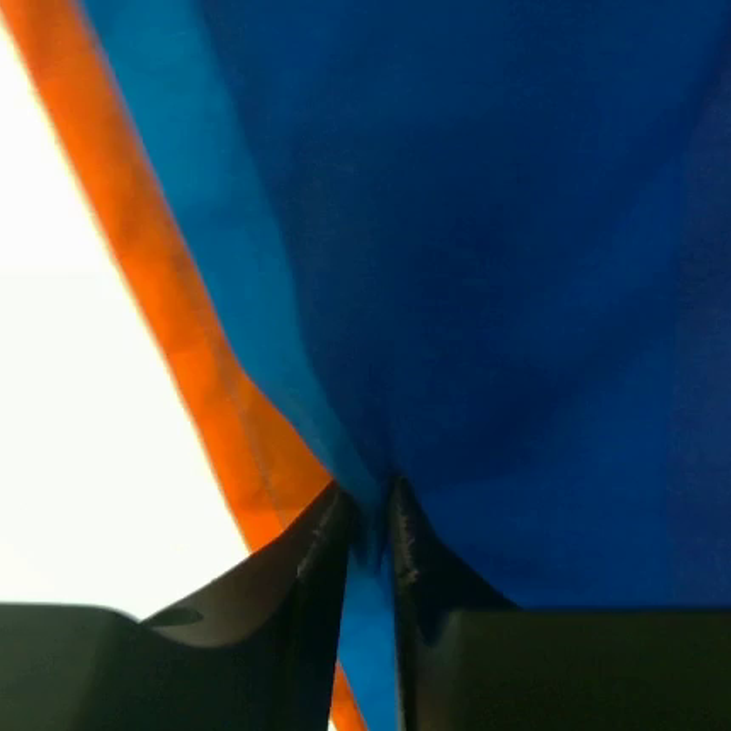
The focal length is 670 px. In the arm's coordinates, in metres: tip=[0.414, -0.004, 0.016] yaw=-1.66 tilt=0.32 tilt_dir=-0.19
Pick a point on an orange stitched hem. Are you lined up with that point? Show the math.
Orange stitched hem: at (267, 471)
Where the gripper would land: (370, 489)
Gap right in the picture ≈ -0.022 m
Gap up in the picture ≈ 0.003 m
Picture right, in the arm's axes = (cos(yaw), sin(yaw)) = (cos(-1.66), sin(-1.66)) = (-0.089, -0.996)
Picture up, in the arm's axes = (-sin(yaw), cos(yaw)) = (0.996, -0.089)
Move = gap right × picture right + gap up × picture up = -0.022 × (-0.089, -0.996) + 0.003 × (0.996, -0.089) = (0.005, 0.022) m
Goal = tip + move = (0.414, -0.004) + (0.005, 0.022) = (0.419, 0.018) m
Length of the move = √(0.005² + 0.022²) = 0.023 m
Lined up (within 0.02 m)? 0.023 ≥ 0.02, so no
